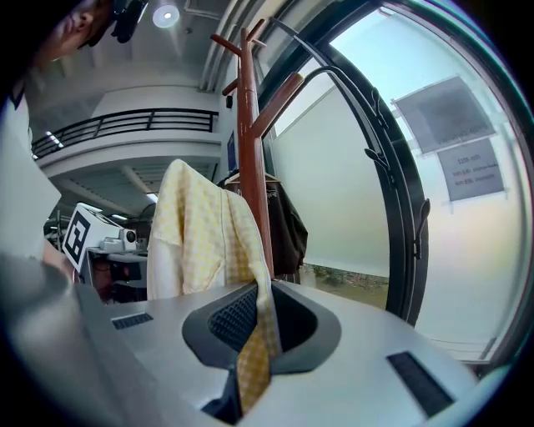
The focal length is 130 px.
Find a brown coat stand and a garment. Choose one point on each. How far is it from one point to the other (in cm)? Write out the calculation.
Brown coat stand: pixel (253, 125), depth ≈ 14.7 cm
Garment: pixel (288, 230), depth ≈ 83.4 cm
Gap in the image plane ≈ 26.8 cm
Depth gap = 83.4 - 14.7 = 68.7 cm
Straight-line distance = sqrt(gap in the image plane^2 + depth gap^2) = sqrt(26.8^2 + 68.7^2) = 73.7 cm
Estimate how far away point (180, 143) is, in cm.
173.2
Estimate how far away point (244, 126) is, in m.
0.152
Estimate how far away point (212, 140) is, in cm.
193.8
